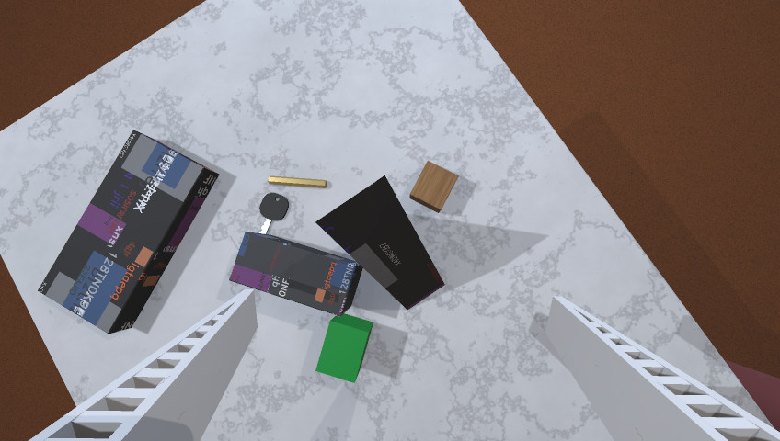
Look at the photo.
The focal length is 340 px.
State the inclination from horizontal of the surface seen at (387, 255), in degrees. ~62°.
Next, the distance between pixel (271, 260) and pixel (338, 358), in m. ~0.092 metres.
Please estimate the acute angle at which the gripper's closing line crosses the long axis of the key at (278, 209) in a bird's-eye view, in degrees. ~69°.
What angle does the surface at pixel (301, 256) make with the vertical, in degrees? ~90°.
